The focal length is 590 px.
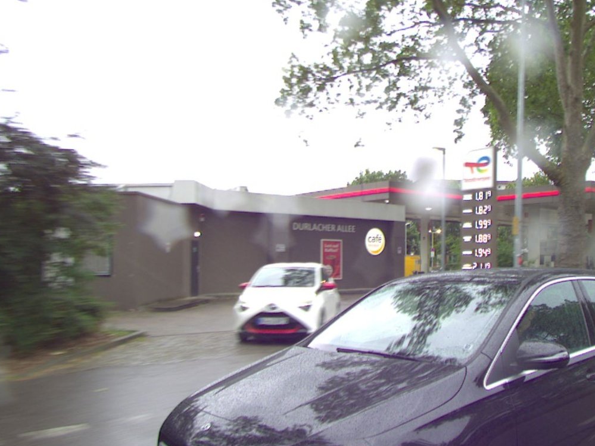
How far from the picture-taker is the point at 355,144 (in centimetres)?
2006

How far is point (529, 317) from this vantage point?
13.0 feet

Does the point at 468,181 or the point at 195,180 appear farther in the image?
the point at 195,180

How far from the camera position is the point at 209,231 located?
955 inches

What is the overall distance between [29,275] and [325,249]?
756 inches

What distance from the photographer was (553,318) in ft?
12.7

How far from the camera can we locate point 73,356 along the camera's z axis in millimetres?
8812

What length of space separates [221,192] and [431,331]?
19867mm

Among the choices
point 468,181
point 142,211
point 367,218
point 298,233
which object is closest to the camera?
point 468,181

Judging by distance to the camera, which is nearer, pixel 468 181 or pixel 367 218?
pixel 468 181

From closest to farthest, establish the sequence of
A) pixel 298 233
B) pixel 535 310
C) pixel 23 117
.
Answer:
1. pixel 535 310
2. pixel 23 117
3. pixel 298 233

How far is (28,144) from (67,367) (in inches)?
116

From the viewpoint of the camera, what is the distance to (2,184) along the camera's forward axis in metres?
8.77

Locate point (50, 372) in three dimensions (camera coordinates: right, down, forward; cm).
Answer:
(-318, 186, 771)

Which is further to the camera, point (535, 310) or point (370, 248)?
point (370, 248)

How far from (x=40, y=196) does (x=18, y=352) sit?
2.27 meters

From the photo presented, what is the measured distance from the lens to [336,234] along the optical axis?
92.3ft

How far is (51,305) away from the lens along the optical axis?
29.1 ft

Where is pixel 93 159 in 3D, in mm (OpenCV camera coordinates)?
(-2970, -871, 8925)

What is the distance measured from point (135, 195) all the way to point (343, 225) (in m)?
12.8

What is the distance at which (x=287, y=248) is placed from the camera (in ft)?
84.8

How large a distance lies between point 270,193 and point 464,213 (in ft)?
38.1

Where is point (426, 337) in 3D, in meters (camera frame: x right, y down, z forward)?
(1.05, 0.90, 4.72)
